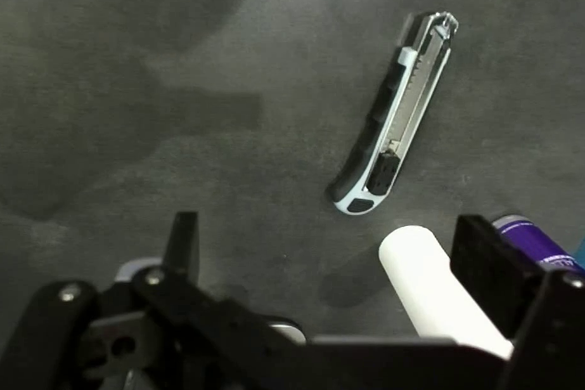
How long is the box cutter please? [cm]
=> 16.0
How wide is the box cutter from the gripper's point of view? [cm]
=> 3.6
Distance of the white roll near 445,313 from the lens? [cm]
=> 33.4
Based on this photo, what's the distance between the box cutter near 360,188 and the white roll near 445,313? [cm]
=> 10.9
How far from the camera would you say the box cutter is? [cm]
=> 36.6
